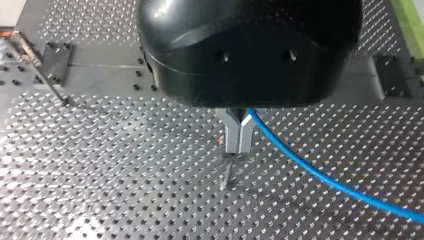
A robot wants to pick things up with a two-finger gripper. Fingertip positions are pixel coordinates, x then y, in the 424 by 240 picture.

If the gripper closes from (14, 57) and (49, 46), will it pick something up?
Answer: Yes

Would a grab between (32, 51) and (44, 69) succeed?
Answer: No

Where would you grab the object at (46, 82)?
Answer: [[21, 60], [45, 51]]

